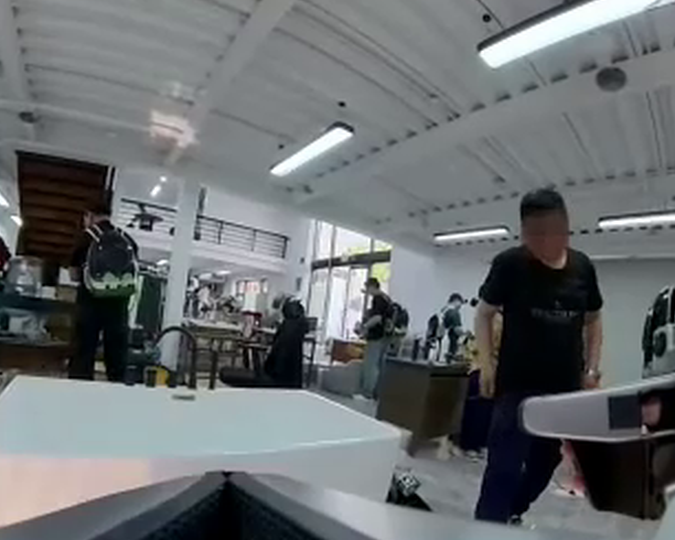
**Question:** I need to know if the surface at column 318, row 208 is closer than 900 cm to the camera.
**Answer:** yes

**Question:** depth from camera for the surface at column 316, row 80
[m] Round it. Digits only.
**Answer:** 2.62

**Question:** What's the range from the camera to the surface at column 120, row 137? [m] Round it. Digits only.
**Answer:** 3.26

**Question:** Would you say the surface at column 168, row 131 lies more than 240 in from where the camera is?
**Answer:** no

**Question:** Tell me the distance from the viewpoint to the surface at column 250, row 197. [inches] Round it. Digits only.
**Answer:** 177

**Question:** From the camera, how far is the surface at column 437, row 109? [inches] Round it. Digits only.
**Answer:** 116

